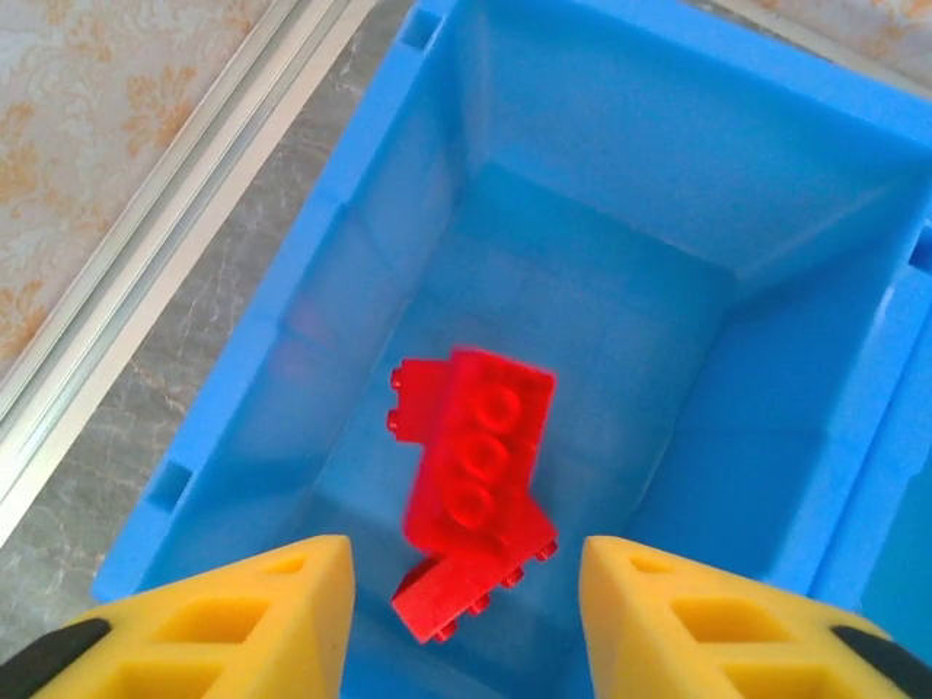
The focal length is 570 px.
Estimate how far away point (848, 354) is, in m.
0.140
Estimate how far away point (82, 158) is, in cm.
28.2
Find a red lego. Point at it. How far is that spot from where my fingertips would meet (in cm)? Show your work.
Where the fingertips would meet: at (466, 562), depth ≈ 9.4 cm
Red lego: at (487, 401), depth ≈ 19.2 cm
Ahead = object depth - fingertip depth = 19.2 - 9.4 = 9.8 cm
Right of the fingertips ≈ 0.8 cm
Down from the fingertips ≈ -1.8 cm
Total distance = √(ahead² + right² + down²) = √(9.8² + 0.8² + (-1.8)²) = 10.0 cm
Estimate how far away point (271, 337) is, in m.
0.145
